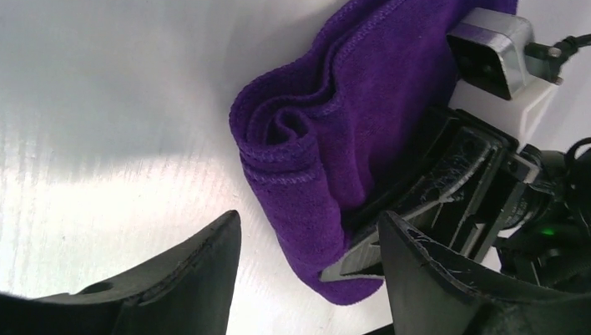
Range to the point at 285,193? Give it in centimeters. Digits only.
16.3
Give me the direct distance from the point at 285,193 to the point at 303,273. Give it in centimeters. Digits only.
7.2
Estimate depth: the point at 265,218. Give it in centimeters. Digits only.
21.1
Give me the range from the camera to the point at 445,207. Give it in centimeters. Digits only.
21.3
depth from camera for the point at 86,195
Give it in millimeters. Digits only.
146
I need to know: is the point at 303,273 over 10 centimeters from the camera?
Yes.
